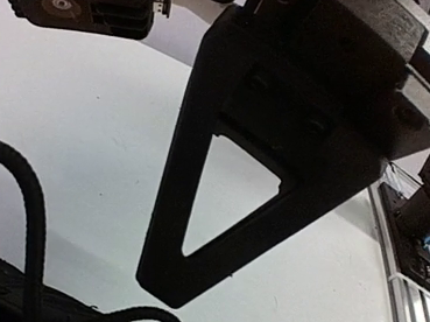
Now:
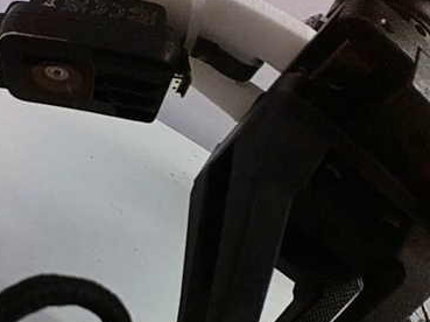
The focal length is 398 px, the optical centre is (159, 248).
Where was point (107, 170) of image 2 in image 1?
[113, 109]
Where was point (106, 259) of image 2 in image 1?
[106, 193]
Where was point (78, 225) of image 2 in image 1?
[80, 163]
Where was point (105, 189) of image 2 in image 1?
[109, 127]
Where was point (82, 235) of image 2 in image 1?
[83, 172]
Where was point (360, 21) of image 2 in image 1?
moved
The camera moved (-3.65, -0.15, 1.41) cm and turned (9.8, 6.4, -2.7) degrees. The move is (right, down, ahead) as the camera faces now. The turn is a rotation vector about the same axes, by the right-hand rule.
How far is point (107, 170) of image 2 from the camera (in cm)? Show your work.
Same point in image 1: (113, 109)
Lens distortion: too large to triangulate
Depth ≈ 39.6 cm
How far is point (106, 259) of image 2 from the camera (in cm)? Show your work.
Same point in image 1: (106, 193)
Lens distortion: small
Without the rotation = (106, 193) rotated by (-9.8, -6.4, 2.7) degrees = (62, 258)
Disparity in x = 62 - 106 = -44 px
Pixels from centre = 62 - 159 = -97 px
Depth = (focal length * move right - pixels from centre * move ahead) / disparity = (398 * (-3.65) - (-97) * 1.41) / (-44) = (-1452.7 - (-136.77)) / (-44) = -1315.93 / (-44) = 29.9 cm
